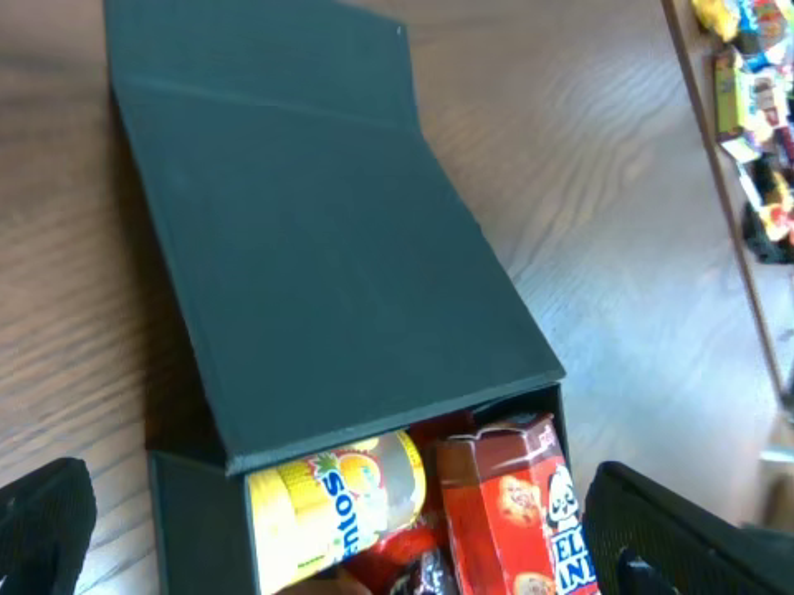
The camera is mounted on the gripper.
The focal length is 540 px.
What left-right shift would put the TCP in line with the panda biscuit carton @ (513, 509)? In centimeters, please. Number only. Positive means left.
-8.0
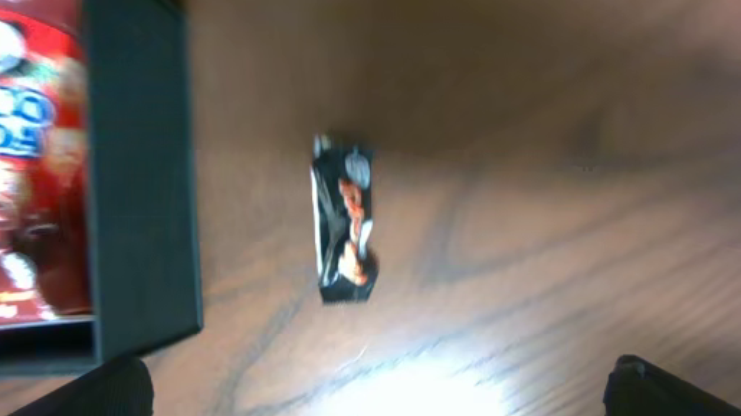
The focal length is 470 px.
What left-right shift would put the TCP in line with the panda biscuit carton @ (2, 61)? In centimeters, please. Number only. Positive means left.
+14.4
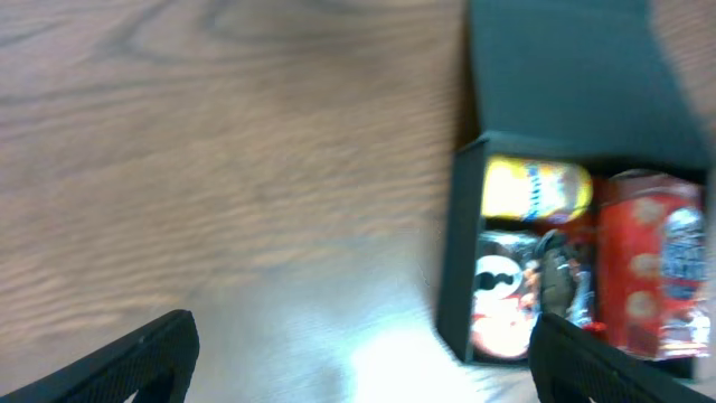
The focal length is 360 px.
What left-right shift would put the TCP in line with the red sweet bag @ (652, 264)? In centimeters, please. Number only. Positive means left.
-22.1
